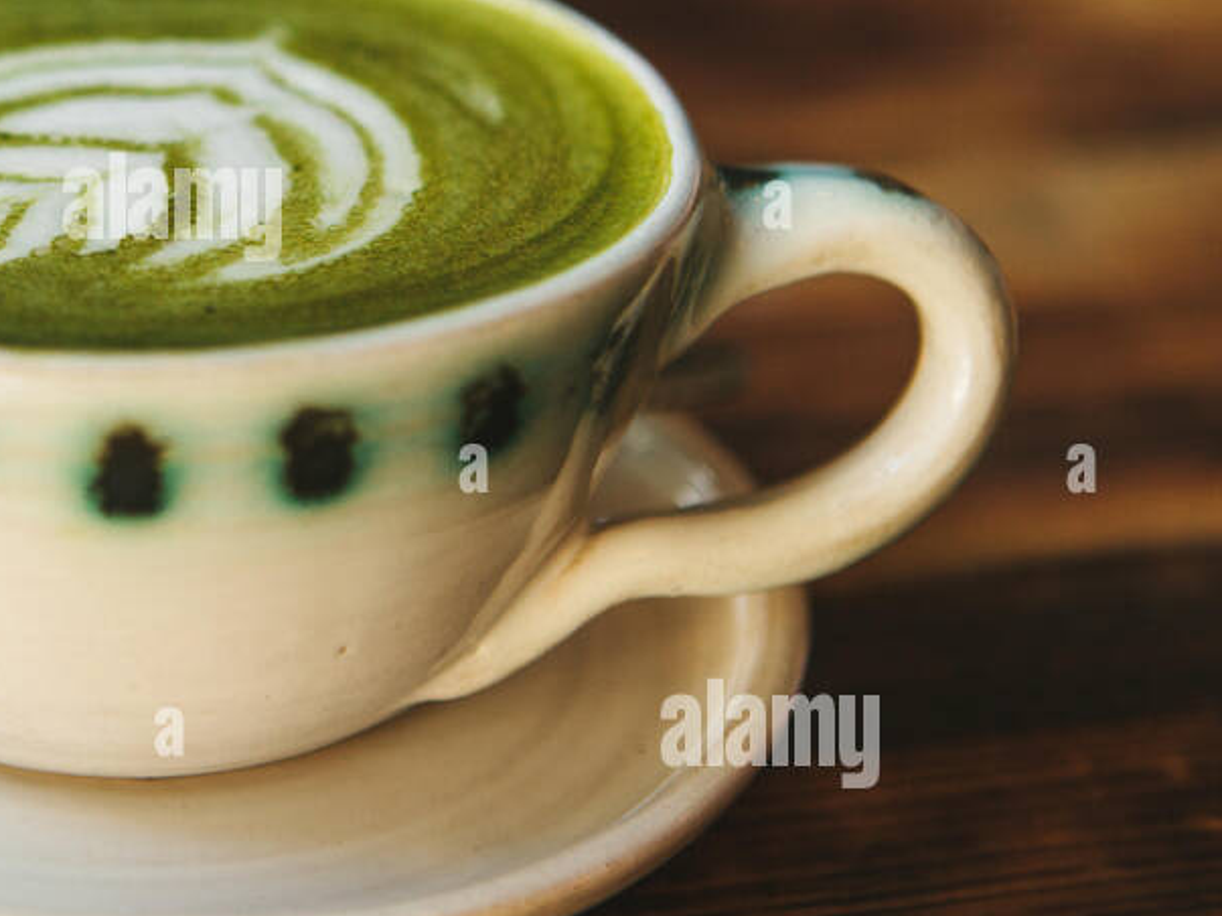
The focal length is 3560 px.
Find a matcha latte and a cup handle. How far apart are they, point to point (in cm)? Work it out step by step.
Matcha latte: at (128, 150), depth ≈ 36.2 cm
Cup handle: at (823, 497), depth ≈ 35.6 cm
Gap in the image plane ≈ 7.8 cm
Depth gap = 36.2 - 35.6 = 0.6 cm
Total distance = √(gap in the image plane² + depth gap²) = √(7.8² + 0.6²) = 7.8 cm
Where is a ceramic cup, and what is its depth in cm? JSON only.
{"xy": [201, 471], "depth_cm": 31.8}
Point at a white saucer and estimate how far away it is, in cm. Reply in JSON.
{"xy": [67, 844], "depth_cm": 34.1}
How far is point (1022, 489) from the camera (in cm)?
42.4
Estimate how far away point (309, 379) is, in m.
0.315
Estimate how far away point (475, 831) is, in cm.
34.3
